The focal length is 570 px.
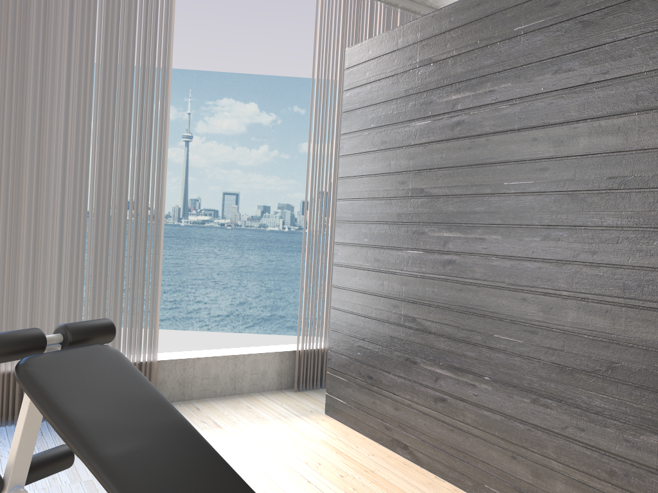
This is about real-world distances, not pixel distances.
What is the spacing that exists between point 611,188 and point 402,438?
1.53 m

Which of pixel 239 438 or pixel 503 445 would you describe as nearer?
pixel 503 445

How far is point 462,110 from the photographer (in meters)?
2.52

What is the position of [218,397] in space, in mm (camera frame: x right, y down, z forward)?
(-689, 946, 3561)

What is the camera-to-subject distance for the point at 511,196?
2.27m

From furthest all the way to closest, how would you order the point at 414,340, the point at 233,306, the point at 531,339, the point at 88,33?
the point at 233,306 > the point at 88,33 > the point at 414,340 > the point at 531,339

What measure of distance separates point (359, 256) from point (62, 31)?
194 cm

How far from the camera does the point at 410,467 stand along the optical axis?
265 cm

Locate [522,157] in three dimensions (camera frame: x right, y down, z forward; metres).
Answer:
(0.76, -0.35, 2.23)

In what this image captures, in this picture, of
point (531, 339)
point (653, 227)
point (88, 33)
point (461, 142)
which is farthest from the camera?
point (88, 33)

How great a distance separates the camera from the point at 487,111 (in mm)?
2394

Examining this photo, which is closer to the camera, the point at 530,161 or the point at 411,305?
the point at 530,161

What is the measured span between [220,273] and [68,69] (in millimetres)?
29851

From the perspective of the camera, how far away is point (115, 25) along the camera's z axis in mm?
3053

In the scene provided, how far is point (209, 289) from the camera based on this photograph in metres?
32.3

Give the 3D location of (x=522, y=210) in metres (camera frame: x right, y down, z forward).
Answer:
(0.75, -0.14, 2.23)

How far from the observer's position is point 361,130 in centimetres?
316

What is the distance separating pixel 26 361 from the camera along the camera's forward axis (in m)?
1.51

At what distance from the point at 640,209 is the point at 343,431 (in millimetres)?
1907

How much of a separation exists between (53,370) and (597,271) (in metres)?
1.73

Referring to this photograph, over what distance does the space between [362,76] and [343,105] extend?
22 centimetres

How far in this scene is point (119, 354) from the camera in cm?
174

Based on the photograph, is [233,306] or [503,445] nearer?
[503,445]
